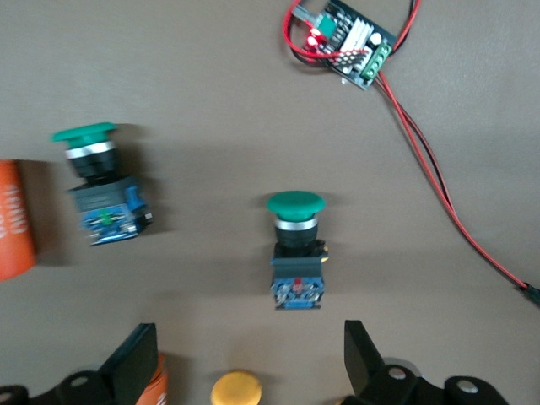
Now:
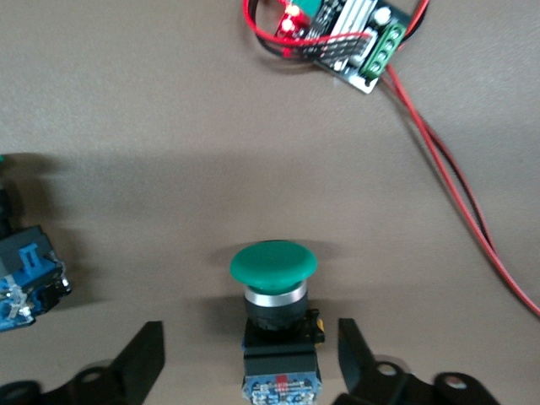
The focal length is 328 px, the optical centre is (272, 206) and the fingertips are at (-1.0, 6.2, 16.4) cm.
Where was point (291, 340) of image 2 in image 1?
[305, 255]
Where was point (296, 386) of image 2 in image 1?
[307, 288]
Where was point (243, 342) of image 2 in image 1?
[272, 258]
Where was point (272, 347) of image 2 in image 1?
[293, 259]
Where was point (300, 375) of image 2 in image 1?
[311, 279]
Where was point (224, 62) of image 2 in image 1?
[267, 65]
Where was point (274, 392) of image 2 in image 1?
[292, 291]
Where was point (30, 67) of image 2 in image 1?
[135, 64]
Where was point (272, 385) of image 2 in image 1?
[291, 285]
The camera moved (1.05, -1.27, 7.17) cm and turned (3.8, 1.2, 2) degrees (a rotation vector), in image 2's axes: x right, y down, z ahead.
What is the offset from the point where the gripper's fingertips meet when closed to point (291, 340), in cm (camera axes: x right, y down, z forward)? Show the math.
In image 1: (305, 255)
Lens distortion: small
Without the rotation = (305, 255) rotated by (-3.8, -1.2, -2) degrees = (301, 276)
Parallax in y = 276 - 340 = -64 px
Pixels from centre = 276 - 206 = 70 px
Depth = (focal length × move down - pixels from centre × move ahead) / parallax = (328 × (-1.27) - 70 × 7.17) / (-64) = (-416.56 - 501.9) / (-64) = -918.46 / (-64) = 14.4 cm
Right of the camera = (x - centre x) × depth / focal length = (291 - 272) × 14.4 / 328 = 0.8 cm
Down from the camera = (y - centre y) × depth / focal length = (340 - 206) × 14.4 / 328 = 5.9 cm
From the fingertips = (right, down, depth) - fingertips = (0.8, 5.9, 14.4) - (-1.0, 6.2, 16.4) = (1.8, -0.3, -2.0) cm
Between the fingers? yes
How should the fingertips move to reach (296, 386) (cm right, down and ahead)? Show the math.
In image 1: (307, 288)
Lens distortion: small
Without the rotation = (307, 288) rotated by (-3.8, -1.2, -2) degrees = (304, 310)
Parallax in y = 310 - 386 = -76 px
Pixels from centre = 310 - 206 = 104 px
Depth = (focal length × move down - pixels from centre × move ahead) / parallax = (328 × (-1.27) - 104 × 7.17) / (-76) = (-416.56 - 745.68) / (-76) = -1162.24 / (-76) = 15.3 cm
Right of the camera = (x - centre x) × depth / focal length = (296 - 272) × 15.3 / 328 = 1.1 cm
Down from the camera = (y - centre y) × depth / focal length = (386 - 206) × 15.3 / 328 = 8.4 cm
From the fingertips = (right, down, depth) - fingertips = (1.1, 8.4, 15.3) - (-1.0, 6.2, 16.4) = (2.1, 2.2, -1.1) cm
Between the fingers? no
